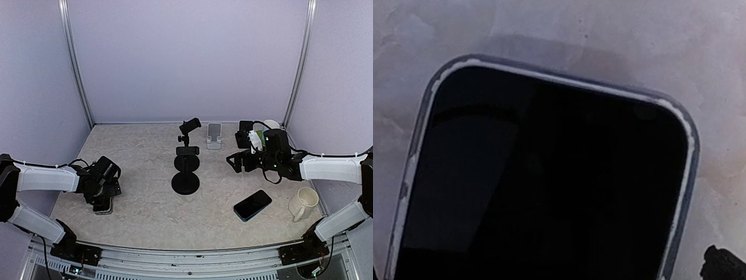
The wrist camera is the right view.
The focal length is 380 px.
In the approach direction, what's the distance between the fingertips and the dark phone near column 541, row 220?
1.2cm
